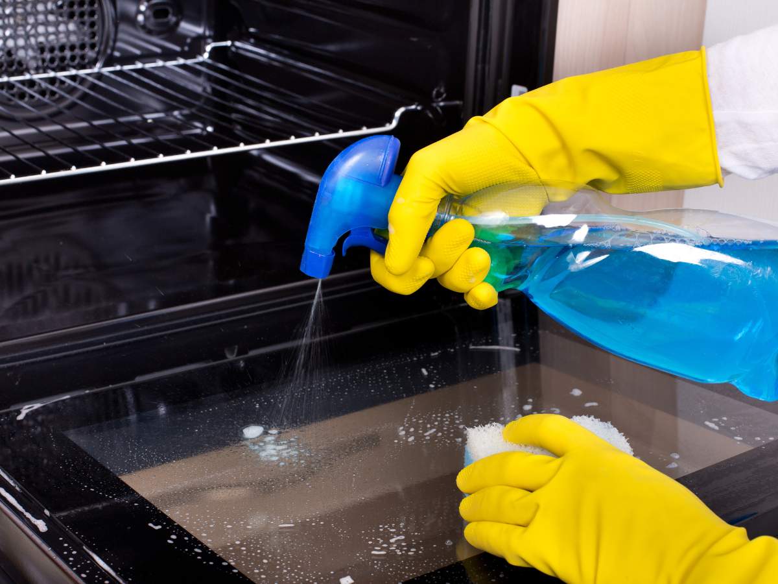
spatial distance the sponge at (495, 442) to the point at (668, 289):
145 mm
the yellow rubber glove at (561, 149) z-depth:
891 mm
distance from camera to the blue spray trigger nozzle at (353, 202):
821 mm
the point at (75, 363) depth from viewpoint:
952 mm
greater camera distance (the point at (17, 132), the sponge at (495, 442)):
the point at (17, 132)
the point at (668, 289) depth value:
846 mm
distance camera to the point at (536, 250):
888 mm
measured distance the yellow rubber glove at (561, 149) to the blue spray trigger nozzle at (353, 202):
157 mm
